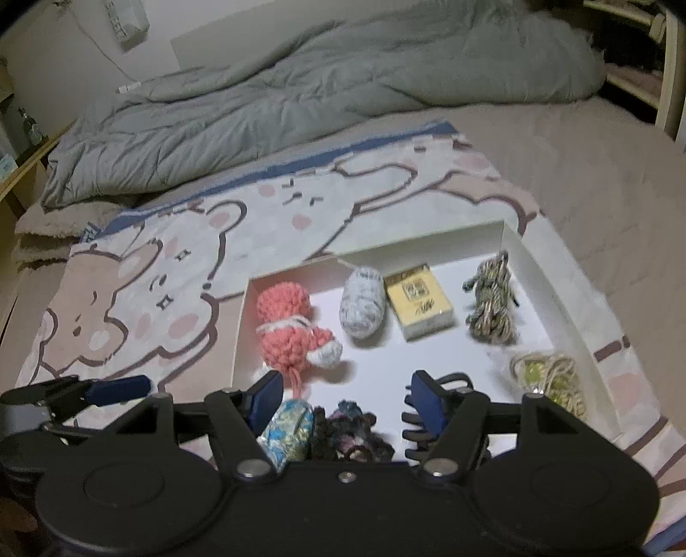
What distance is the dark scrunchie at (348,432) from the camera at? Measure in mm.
219 millimetres
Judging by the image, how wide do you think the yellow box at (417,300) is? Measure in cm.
5.6 centimetres
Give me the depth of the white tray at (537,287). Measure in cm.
29.5 centimetres
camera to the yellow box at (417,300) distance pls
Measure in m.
0.319 metres
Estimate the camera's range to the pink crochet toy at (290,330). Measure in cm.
30.1 centimetres
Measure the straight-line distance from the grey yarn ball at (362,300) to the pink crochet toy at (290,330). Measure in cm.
7.5 centimetres
